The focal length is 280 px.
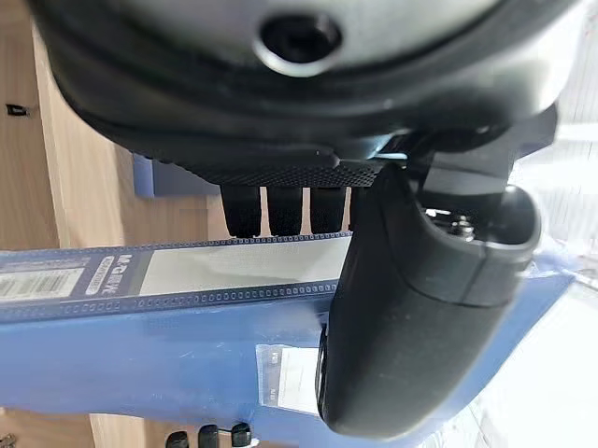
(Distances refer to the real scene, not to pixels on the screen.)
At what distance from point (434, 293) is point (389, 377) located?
1.17 inches

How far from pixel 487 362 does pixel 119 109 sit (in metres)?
0.18

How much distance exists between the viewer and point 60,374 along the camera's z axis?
0.410 feet

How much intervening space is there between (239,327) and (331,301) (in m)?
0.04

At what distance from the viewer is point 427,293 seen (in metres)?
0.06

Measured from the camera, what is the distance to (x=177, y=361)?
0.399ft

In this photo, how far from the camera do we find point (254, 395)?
0.458 ft

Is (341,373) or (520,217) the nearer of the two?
(520,217)

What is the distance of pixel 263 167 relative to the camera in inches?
3.36

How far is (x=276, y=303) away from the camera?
0.10 metres

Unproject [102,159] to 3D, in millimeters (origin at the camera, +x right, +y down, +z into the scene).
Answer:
(-283, -103, 381)

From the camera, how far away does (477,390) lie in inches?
6.29

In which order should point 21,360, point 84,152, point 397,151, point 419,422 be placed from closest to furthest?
point 397,151 < point 419,422 < point 21,360 < point 84,152

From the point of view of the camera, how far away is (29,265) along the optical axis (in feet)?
0.36

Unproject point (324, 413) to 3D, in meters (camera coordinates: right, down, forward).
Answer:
(0.004, 0.056, 0.089)

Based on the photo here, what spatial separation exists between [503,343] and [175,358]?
0.484ft

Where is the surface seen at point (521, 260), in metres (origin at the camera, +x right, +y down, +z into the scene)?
(0.041, 0.005, 0.055)

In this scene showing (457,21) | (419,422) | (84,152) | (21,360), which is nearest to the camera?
(457,21)

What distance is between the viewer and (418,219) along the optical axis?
55 millimetres

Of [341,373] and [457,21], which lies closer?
[457,21]

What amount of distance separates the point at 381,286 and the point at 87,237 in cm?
43.7

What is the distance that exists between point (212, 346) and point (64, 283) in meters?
0.06

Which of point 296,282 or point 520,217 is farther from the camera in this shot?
point 296,282
